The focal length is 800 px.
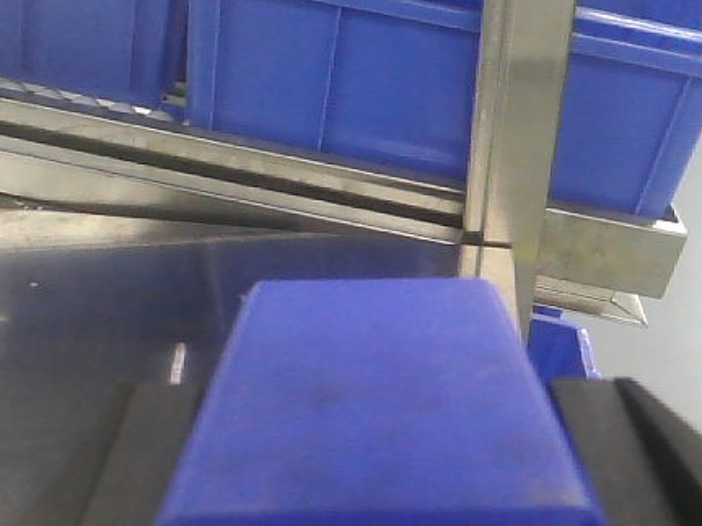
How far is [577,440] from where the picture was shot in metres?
0.097

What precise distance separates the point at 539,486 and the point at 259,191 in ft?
2.083

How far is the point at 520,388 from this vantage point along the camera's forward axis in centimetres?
9.3

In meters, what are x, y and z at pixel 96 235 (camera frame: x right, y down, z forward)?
(-0.207, -0.023, 0.664)

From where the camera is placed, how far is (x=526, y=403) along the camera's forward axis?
0.298ft

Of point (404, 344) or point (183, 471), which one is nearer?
point (183, 471)

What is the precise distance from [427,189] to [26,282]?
324mm

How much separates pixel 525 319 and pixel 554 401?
0.568m

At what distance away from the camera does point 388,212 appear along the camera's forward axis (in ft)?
2.298

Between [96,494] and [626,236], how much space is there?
2.142 ft

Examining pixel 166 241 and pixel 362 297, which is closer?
pixel 362 297

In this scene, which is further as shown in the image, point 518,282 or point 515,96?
point 518,282

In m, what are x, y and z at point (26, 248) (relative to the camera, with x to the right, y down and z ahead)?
(-0.254, -0.012, 0.644)

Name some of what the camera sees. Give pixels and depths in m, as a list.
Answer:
- steel shelf (587, 245): 0.694 m
- steel upright post (530, 65): 0.582 m

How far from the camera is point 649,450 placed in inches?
3.78

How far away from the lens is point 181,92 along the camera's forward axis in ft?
2.557

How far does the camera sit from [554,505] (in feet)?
0.248

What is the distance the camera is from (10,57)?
0.752 meters
